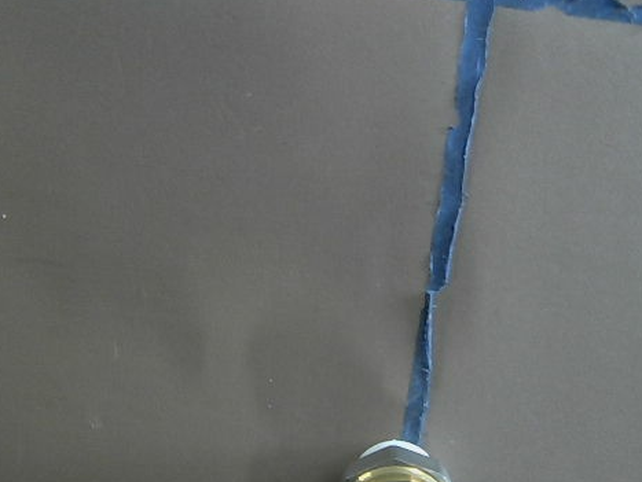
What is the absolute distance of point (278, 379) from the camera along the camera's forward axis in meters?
0.23

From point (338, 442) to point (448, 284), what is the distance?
0.07 m

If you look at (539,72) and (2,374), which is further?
(2,374)

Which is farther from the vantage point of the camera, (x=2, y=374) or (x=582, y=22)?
(x=2, y=374)

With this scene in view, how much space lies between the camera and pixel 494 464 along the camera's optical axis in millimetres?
226

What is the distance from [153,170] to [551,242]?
14.3 centimetres

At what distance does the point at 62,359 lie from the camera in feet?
0.78

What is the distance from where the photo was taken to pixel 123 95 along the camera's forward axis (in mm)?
232

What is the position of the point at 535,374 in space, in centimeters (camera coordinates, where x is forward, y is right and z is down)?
(22.3, 7.7, 4.8)

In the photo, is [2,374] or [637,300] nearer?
[637,300]

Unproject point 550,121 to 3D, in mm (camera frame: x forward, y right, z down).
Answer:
(219, 80, -42)

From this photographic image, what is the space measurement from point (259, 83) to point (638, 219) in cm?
14.1

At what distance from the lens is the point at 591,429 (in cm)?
22.2

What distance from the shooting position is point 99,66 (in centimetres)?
23.2

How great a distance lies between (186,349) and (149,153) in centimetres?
7.1

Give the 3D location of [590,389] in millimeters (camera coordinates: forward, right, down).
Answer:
(221, 96, 53)

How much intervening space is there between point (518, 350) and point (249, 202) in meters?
0.11

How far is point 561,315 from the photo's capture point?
0.726 feet

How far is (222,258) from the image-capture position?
23.1 cm

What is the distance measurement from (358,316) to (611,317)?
9.0 cm

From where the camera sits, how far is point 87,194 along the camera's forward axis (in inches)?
9.23
